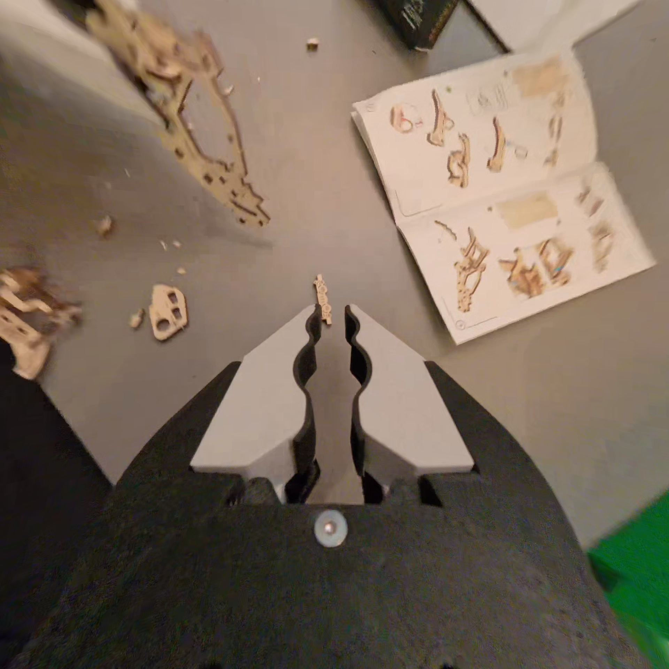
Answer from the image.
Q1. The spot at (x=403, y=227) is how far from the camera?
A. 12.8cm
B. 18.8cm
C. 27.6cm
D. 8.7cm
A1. B

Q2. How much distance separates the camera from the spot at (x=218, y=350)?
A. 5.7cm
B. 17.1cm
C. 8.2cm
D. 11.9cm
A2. B

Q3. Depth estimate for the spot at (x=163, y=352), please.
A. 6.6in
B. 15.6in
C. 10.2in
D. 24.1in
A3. A

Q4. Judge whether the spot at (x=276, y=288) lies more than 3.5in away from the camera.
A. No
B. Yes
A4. B

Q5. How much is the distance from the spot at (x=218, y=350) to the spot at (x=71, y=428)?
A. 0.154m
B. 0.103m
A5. B

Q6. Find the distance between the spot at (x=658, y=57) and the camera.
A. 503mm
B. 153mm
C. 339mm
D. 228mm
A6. D

